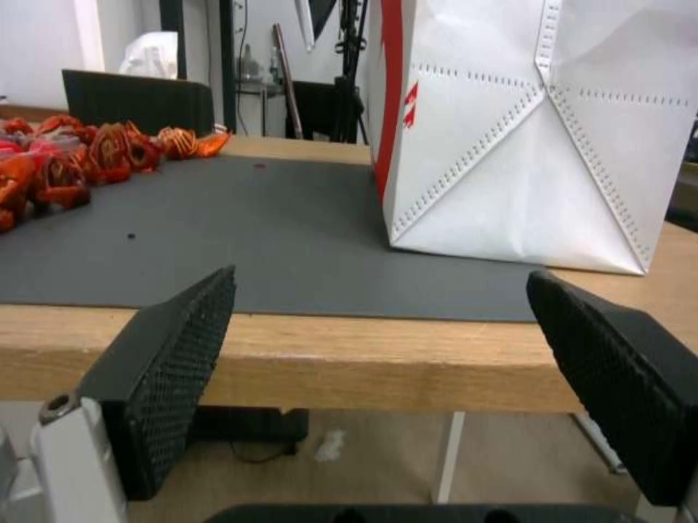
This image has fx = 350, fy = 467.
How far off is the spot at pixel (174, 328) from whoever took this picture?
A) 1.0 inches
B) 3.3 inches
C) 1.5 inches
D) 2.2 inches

B)

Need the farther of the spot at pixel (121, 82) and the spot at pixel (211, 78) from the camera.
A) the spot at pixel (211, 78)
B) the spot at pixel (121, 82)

A)

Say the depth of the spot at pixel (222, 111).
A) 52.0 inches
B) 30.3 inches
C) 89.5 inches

A)

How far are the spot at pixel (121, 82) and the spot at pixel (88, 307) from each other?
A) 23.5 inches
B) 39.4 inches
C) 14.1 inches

A)

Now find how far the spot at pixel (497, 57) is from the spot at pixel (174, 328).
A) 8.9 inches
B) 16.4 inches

A)

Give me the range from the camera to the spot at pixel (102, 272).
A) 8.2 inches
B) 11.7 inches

A)

